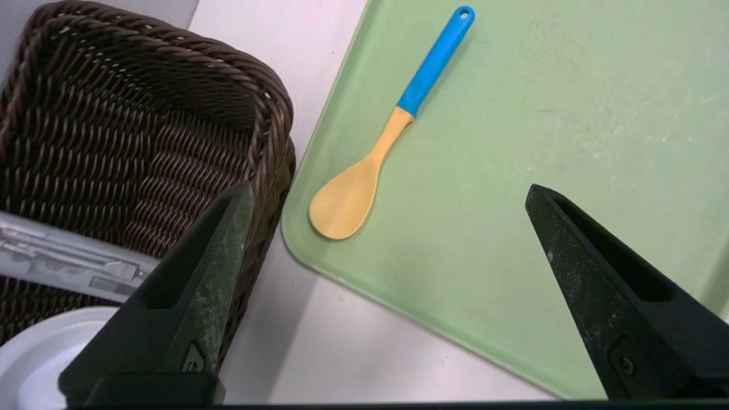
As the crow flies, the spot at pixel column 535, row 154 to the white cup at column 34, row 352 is 14 inches.
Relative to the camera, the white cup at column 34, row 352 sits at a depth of 10 inches.
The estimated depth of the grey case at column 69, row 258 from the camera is 9 inches.
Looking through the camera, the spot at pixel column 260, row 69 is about 7 inches away.
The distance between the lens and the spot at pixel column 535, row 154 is 9 inches.
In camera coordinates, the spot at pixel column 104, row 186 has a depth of 12 inches.
